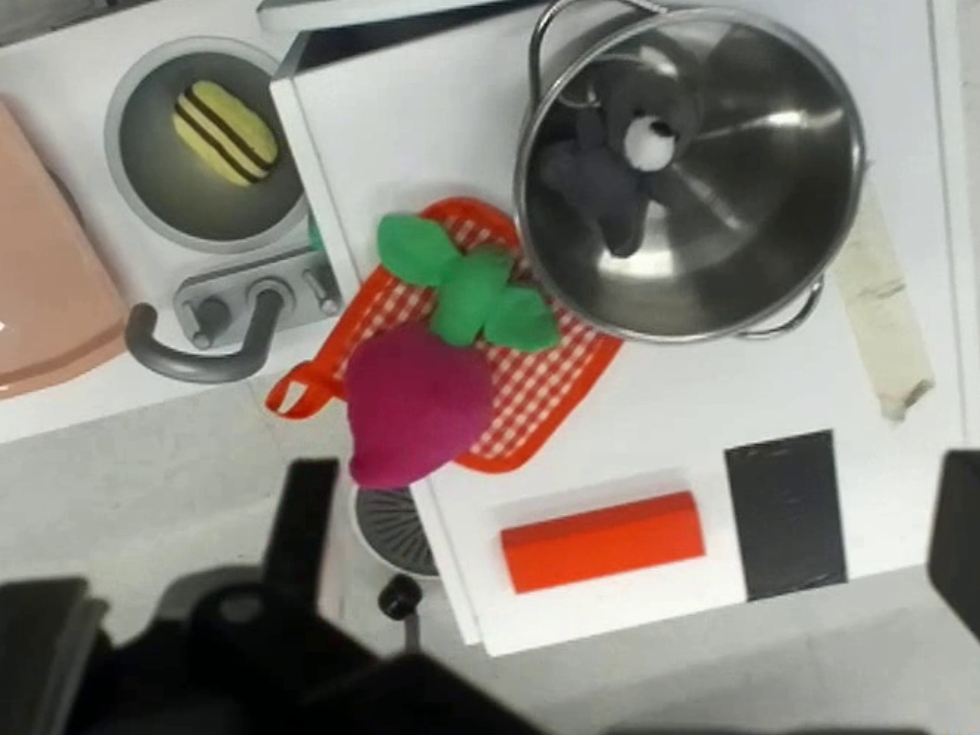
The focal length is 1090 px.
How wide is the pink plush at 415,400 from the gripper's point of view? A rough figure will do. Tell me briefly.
Close to 2 inches.

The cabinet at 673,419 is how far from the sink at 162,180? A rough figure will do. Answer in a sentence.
I get 19 inches.

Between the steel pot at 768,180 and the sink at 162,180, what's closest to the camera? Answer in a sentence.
The steel pot sits closer.

